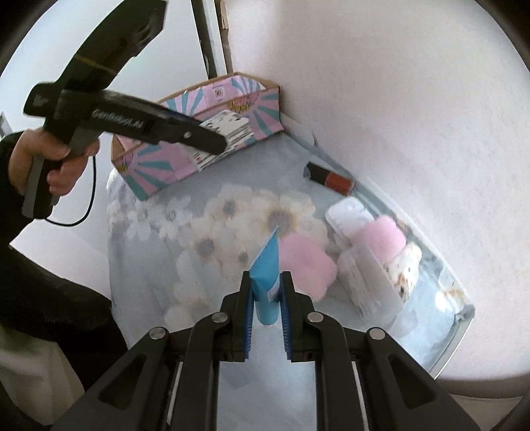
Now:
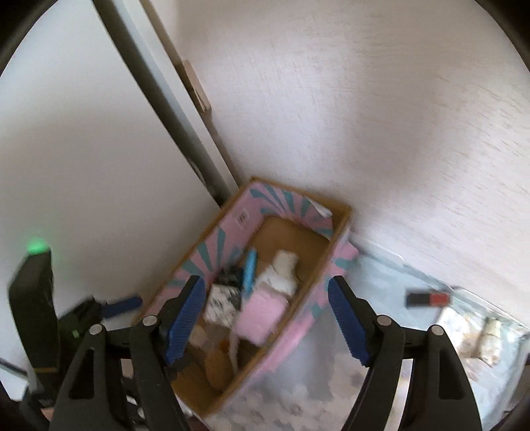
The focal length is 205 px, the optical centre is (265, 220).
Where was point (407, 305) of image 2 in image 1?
[306, 175]
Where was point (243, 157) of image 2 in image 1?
[235, 58]
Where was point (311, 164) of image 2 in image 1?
[267, 60]
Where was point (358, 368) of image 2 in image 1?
[236, 198]
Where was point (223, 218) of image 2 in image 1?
[204, 82]
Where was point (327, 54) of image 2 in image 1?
out of view
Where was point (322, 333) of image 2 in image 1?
[226, 164]
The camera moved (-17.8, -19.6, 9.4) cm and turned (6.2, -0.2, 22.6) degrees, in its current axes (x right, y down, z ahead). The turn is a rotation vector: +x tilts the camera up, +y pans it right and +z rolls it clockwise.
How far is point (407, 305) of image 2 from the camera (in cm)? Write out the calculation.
Same point in image 1: (306, 175)
Lens distortion: too large to triangulate
Depth by eye: about 24.1 cm
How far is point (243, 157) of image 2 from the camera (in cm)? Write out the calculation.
Same point in image 1: (235, 58)
Lens distortion: too large to triangulate
Depth by eye: about 33.1 cm
